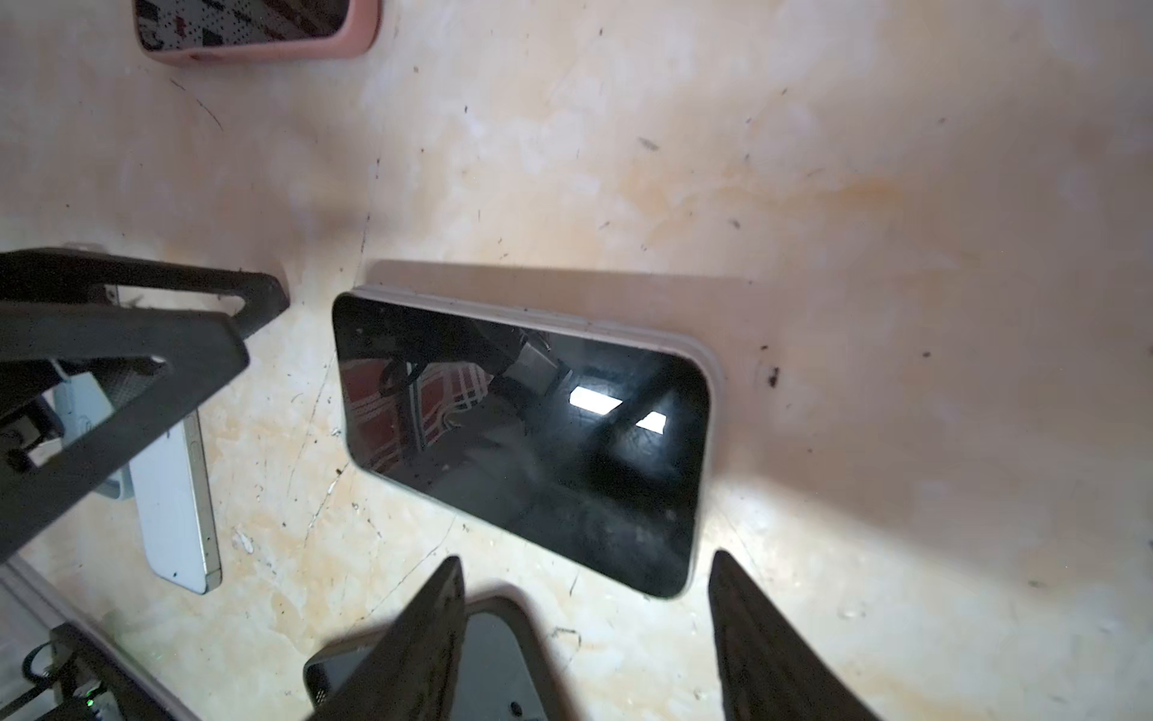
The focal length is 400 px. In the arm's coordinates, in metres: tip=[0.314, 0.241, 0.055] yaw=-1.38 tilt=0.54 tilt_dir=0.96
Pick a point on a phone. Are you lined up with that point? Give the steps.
Phone: at (542, 419)
Spot straight below the gripper: (618, 520)
Gap right in the picture ≈ -0.024 m
Gap up in the picture ≈ 0.028 m
Picture right, in the arm's axes = (cos(yaw), sin(yaw)) = (cos(-1.38), sin(-1.38)) = (0.190, -0.982)
Picture up, in the arm's axes = (-sin(yaw), cos(yaw)) = (0.982, 0.190)
Move = gap right · picture right + gap up · picture up = -0.024 · (0.190, -0.982) + 0.028 · (0.982, 0.190) = (0.023, 0.029) m
New position = tip + move = (0.314, 0.241) + (0.023, 0.029) = (0.337, 0.270) m
Distance to move = √(0.023² + 0.029²) = 0.037 m
Lined up (within 0.02 m)? 0.037 ≥ 0.02, so no
